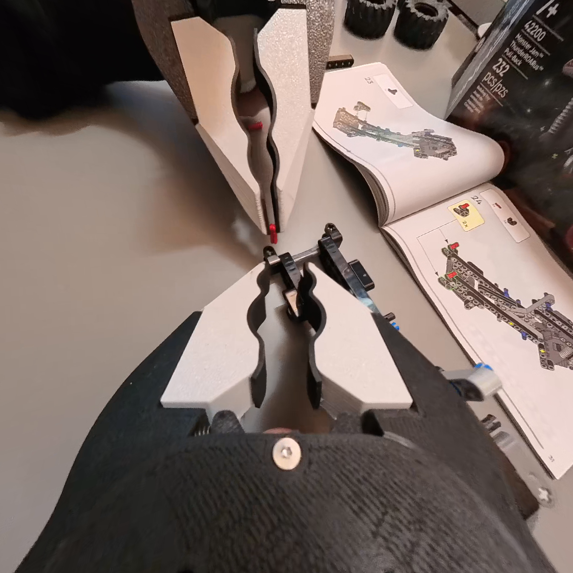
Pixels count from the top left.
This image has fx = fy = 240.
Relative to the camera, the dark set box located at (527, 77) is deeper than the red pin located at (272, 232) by 3.7 centimetres.
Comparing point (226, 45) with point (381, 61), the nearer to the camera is point (226, 45).
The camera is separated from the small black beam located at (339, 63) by 26.2 centimetres.
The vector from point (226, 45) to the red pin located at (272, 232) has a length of 8.9 centimetres.
